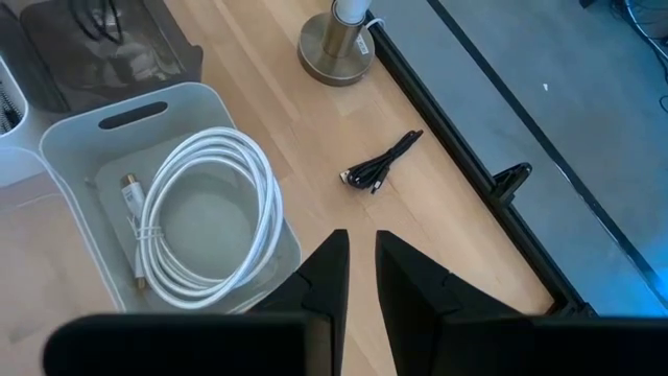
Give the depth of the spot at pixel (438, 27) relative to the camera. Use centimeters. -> 175.6 centimeters
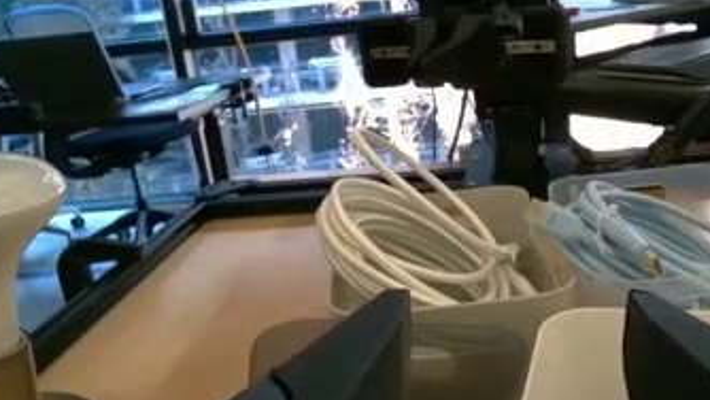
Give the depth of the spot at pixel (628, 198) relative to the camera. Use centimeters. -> 47.8 centimeters
